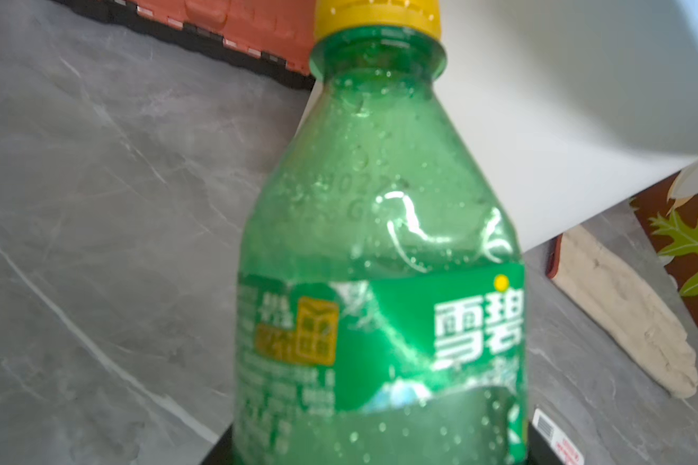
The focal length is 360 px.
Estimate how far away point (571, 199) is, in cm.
20.7
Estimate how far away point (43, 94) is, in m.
0.26
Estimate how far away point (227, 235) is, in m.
0.27
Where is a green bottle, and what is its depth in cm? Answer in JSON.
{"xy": [386, 336], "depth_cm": 5.3}
